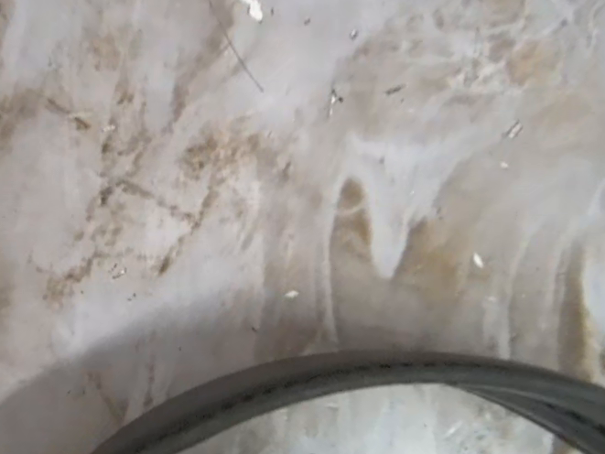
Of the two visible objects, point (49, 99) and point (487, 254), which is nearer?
point (49, 99)

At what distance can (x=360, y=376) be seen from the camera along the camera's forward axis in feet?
0.427

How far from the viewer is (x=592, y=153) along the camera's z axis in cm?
16.1

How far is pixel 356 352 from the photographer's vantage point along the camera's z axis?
136 mm

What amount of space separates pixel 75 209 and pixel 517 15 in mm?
104

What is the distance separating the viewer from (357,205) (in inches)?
5.65

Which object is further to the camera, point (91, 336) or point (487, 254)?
point (487, 254)

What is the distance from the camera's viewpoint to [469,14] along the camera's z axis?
0.159 meters

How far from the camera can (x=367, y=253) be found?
0.466 feet

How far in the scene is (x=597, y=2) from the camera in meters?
0.168

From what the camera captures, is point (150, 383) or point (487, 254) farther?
point (487, 254)

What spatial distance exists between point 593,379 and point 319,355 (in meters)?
0.057

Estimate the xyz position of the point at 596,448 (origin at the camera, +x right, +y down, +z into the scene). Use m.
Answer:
(0.056, 0.043, 0.145)

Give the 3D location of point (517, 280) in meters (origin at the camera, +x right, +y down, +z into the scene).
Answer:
(0.042, 0.012, 0.150)

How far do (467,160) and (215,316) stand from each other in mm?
63

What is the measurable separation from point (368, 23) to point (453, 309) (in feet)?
0.200

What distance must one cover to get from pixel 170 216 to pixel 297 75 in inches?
1.59

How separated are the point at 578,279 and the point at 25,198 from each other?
11.9cm

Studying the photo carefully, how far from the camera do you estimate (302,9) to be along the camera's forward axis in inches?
5.84

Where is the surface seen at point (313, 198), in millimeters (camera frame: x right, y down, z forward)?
(0, -5, 141)

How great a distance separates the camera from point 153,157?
0.133m
